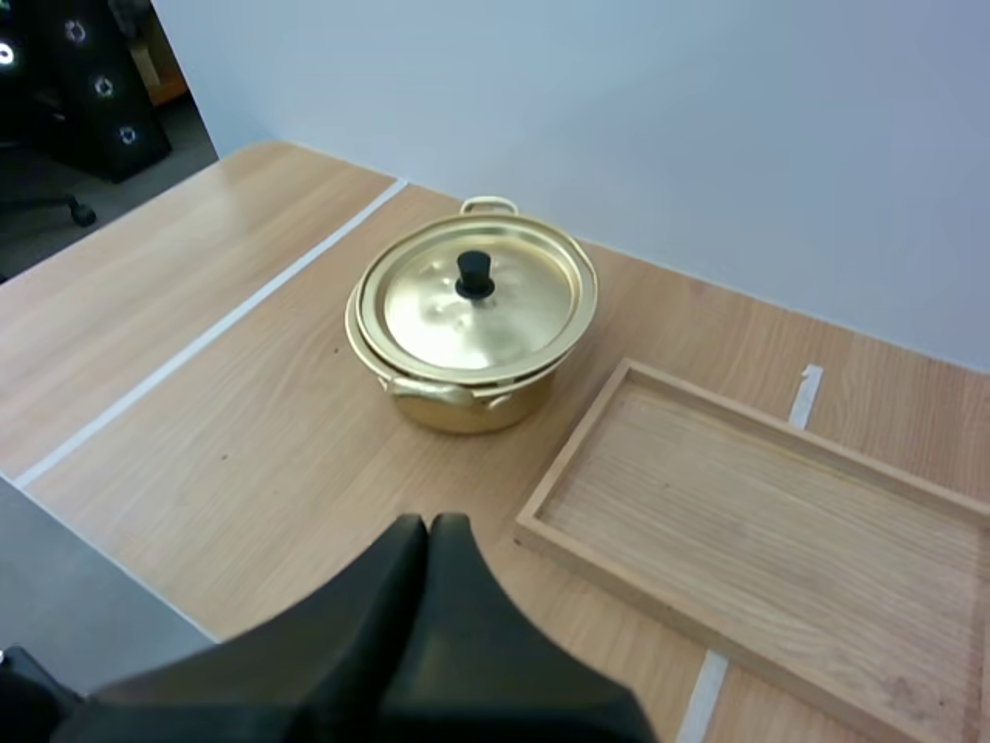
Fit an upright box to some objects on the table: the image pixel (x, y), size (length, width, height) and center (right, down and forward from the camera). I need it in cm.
gold pot with lid: [467, 321]; [33.0, 16.4, 10.2]; [0.2, -7.8, 47.4] cm

